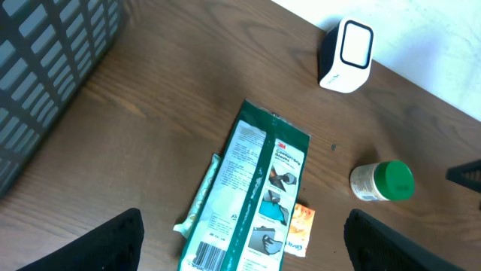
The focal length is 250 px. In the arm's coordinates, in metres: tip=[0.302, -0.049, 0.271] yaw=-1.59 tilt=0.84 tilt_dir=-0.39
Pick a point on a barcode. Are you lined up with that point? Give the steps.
Barcode: at (209, 254)
Where the gripper would land if lowered vertically: (167, 215)
Error right in the picture ≈ 0.051 m
Error up in the picture ≈ -0.047 m
Picture right, in the arm's axes = (cos(yaw), sin(yaw)) = (cos(-1.59), sin(-1.59)) = (-0.019, -1.000)
Picture up, in the arm's axes = (-sin(yaw), cos(yaw)) = (1.000, -0.019)
Move = error right * picture right + error up * picture up = 0.051 * (-0.019, -1.000) + (-0.047) * (1.000, -0.019) = (-0.048, -0.050) m
New position = tip + move = (0.302, -0.049) + (-0.048, -0.050) = (0.254, -0.099) m
Distance to move = sqrt((-0.048)^2 + (-0.050)^2) = 0.069 m
Lined up (within 0.02 m)? 0.069 >= 0.02, so no
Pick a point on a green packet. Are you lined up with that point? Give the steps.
Green packet: at (237, 236)
Where the gripper would land if lowered vertically: (167, 215)
Error right in the picture ≈ 0.090 m
Error up in the picture ≈ -0.026 m
Picture right, in the arm's axes = (cos(yaw), sin(yaw)) = (cos(-1.59), sin(-1.59)) = (-0.019, -1.000)
Picture up, in the arm's axes = (-sin(yaw), cos(yaw)) = (1.000, -0.019)
Move = error right * picture right + error up * picture up = 0.090 * (-0.019, -1.000) + (-0.026) * (1.000, -0.019) = (-0.028, -0.090) m
New position = tip + move = (0.302, -0.049) + (-0.028, -0.090) = (0.274, -0.139) m
Distance to move = sqrt((-0.028)^2 + (-0.090)^2) = 0.094 m
Lined up (within 0.02 m)? 0.094 >= 0.02, so no
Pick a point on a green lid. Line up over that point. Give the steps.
Green lid: at (393, 174)
Where the gripper would land if lowered vertically: (167, 215)
Error right in the picture ≈ 0.347 m
Error up in the picture ≈ 0.067 m
Picture right, in the arm's axes = (cos(yaw), sin(yaw)) = (cos(-1.59), sin(-1.59)) = (-0.019, -1.000)
Picture up, in the arm's axes = (-sin(yaw), cos(yaw)) = (1.000, -0.019)
Move = error right * picture right + error up * picture up = 0.347 * (-0.019, -1.000) + 0.067 * (1.000, -0.019) = (0.060, -0.348) m
New position = tip + move = (0.302, -0.049) + (0.060, -0.348) = (0.362, -0.397) m
Distance to move = sqrt(0.060^2 + (-0.348)^2) = 0.353 m
Lined up before the move (within 0.02 m)? 0.353 >= 0.02, so no
